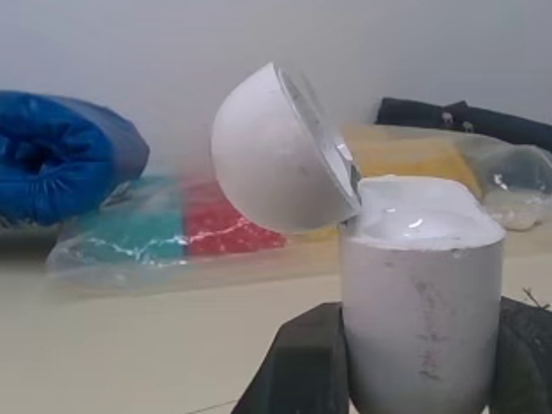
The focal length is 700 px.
For this image, determine the depth of the spot at (355, 305).
=> Roughly 8.2 centimetres from the viewpoint.
Find an earbud case and give the pixel. It may not be in the frame, in which case answer "not visible".
=> (420, 326)
